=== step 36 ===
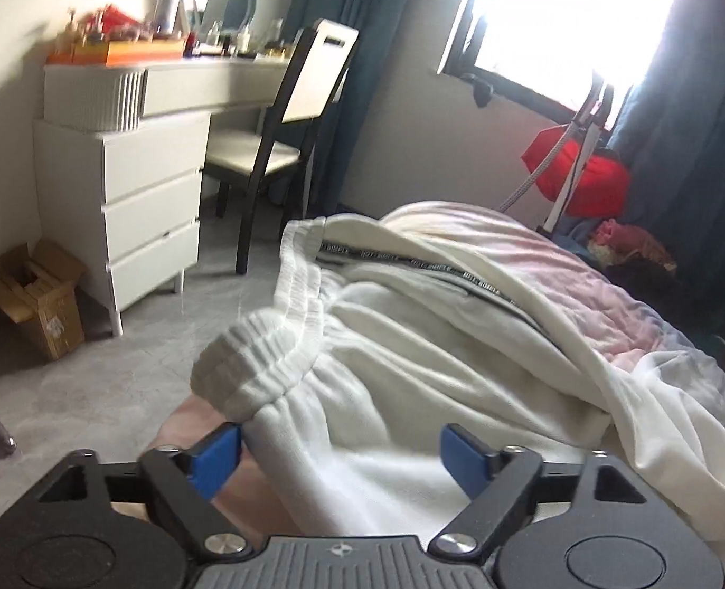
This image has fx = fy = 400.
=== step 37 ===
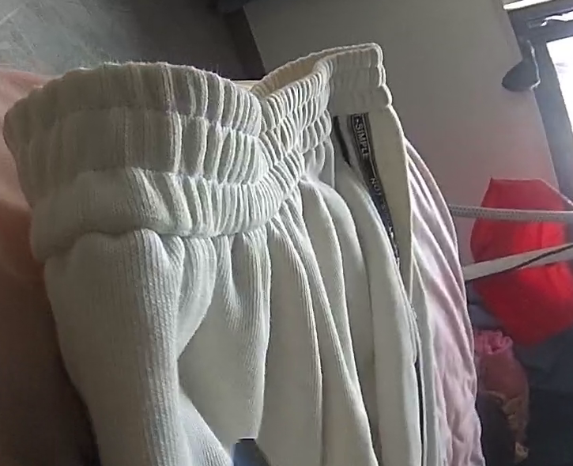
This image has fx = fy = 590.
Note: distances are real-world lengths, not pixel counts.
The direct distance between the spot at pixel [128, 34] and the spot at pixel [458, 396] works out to 45.4 inches.
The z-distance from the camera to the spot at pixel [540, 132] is 67.4 inches.
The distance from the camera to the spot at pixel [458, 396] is 26.0 inches.
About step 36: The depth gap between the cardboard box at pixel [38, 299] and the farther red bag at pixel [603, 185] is 16.1 inches.
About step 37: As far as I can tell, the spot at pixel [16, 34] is 40.5 inches from the camera.
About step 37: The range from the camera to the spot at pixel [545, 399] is 66.9 inches.
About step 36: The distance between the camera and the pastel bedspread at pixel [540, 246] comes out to 25.1 inches.
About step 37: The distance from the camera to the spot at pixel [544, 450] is 67.9 inches.
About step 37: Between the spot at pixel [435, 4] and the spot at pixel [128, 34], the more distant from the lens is the spot at pixel [435, 4].
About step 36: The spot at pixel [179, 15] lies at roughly 40.6 inches from the camera.
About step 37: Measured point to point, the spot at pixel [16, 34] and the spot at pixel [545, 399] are 69.3 inches apart.
